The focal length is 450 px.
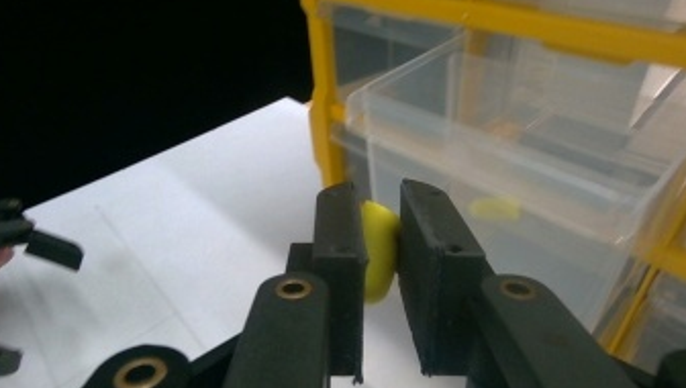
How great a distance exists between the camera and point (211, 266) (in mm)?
392

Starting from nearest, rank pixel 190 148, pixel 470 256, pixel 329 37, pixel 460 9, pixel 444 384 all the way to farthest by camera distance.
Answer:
pixel 470 256 → pixel 460 9 → pixel 444 384 → pixel 329 37 → pixel 190 148

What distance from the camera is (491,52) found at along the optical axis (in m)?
0.240

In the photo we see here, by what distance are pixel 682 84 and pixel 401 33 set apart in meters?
0.142

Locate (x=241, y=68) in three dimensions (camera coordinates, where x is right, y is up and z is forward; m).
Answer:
(-0.248, 0.308, 1.086)

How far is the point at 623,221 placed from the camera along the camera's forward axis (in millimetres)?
134

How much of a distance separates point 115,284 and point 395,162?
0.300 metres

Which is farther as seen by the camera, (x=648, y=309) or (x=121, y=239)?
(x=121, y=239)

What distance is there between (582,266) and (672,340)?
134mm

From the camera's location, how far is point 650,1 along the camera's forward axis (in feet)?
0.594

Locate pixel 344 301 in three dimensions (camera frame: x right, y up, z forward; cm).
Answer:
(0.0, -1.8, 7.6)

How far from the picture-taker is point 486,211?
0.178m

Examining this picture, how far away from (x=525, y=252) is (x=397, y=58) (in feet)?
0.581

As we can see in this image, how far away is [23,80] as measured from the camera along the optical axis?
79.7cm

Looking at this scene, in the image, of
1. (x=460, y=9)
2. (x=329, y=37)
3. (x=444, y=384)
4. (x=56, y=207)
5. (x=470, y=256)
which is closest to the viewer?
(x=470, y=256)

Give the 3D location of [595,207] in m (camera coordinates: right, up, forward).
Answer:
(0.079, -0.004, 0.139)

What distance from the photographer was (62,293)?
378 millimetres

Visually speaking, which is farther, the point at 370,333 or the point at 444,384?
the point at 370,333

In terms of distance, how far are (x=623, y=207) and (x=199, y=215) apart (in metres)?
0.393

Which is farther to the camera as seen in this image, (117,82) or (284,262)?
(117,82)

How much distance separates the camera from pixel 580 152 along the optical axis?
0.738ft

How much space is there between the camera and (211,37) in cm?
100.1

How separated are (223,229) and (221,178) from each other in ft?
0.293
